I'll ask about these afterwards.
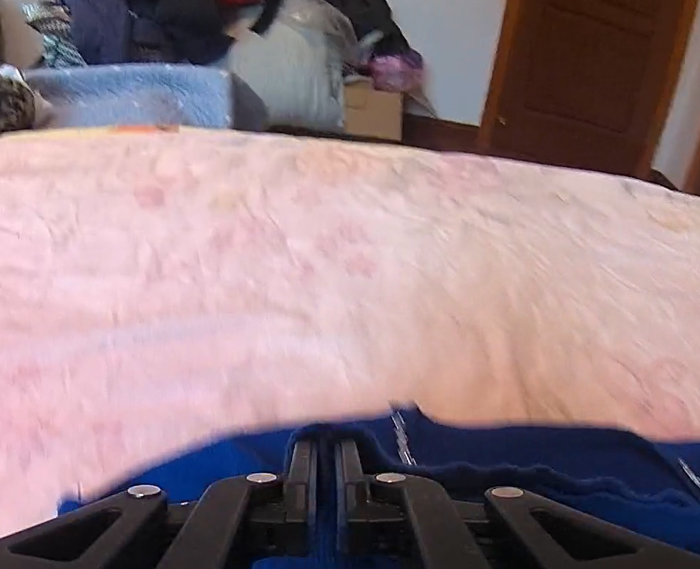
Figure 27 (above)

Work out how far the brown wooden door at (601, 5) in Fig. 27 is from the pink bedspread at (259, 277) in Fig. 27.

around 223.9 centimeters

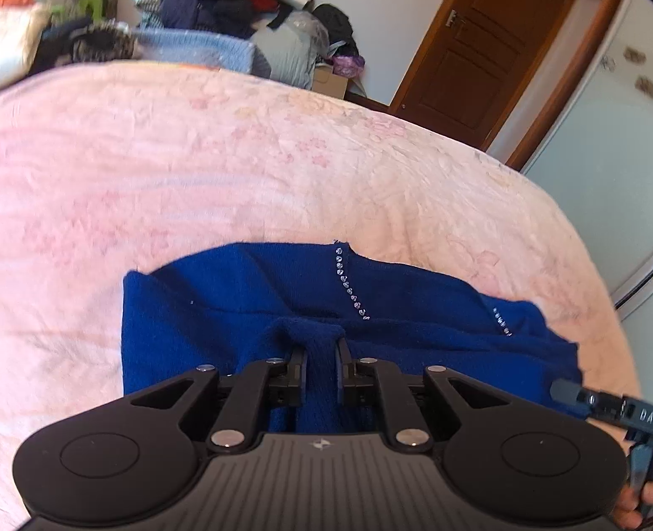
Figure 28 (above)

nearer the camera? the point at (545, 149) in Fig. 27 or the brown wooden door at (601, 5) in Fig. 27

the brown wooden door at (601, 5) in Fig. 27

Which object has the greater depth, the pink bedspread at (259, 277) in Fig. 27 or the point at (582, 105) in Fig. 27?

the point at (582, 105) in Fig. 27

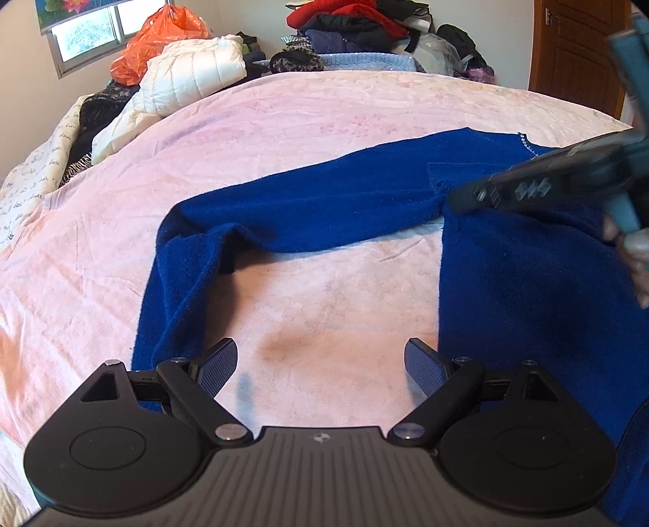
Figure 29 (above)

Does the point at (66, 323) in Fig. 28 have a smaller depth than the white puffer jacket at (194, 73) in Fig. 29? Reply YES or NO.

YES

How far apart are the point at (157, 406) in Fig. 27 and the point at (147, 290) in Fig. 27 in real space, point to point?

around 10.0 centimeters

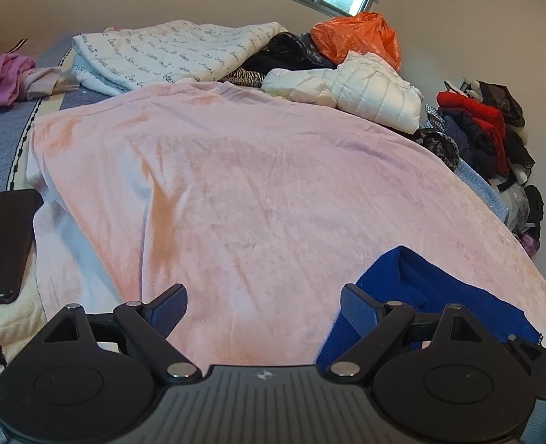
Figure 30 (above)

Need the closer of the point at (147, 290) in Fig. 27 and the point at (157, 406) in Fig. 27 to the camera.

the point at (157, 406) in Fig. 27

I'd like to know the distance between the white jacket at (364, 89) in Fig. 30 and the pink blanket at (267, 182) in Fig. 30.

around 55.9 centimeters

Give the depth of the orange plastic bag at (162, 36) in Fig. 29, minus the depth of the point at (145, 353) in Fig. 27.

39.2 centimeters

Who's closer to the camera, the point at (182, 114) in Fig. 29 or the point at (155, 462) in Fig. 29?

the point at (155, 462) in Fig. 29

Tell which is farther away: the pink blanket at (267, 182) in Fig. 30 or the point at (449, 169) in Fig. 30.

the point at (449, 169) in Fig. 30

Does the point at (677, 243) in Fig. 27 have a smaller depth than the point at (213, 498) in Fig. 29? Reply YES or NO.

NO

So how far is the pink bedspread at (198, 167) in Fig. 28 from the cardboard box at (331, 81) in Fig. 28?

around 167.8 centimeters

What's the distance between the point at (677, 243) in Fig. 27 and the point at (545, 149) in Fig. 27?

around 193.5 centimeters

